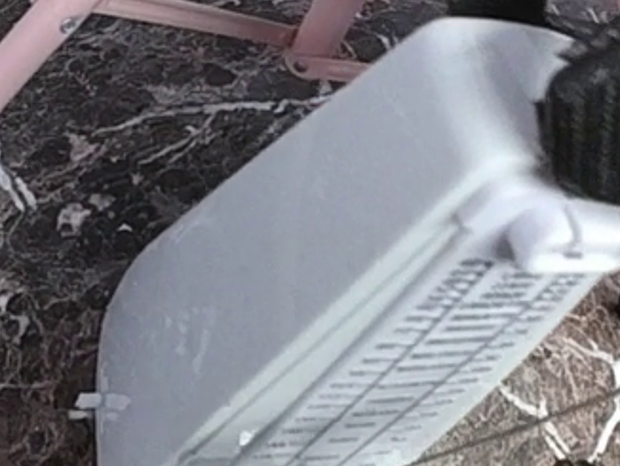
- At what distance from the camera does pixel (120, 265) appear?
- 10.1 inches
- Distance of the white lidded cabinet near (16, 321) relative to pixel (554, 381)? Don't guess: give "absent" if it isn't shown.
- absent
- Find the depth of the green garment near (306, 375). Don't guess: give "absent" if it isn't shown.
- absent
- Depth reading at the metronome near (328, 278)? Don't guess: give "absent" if it isn't shown.
- 3.7 inches
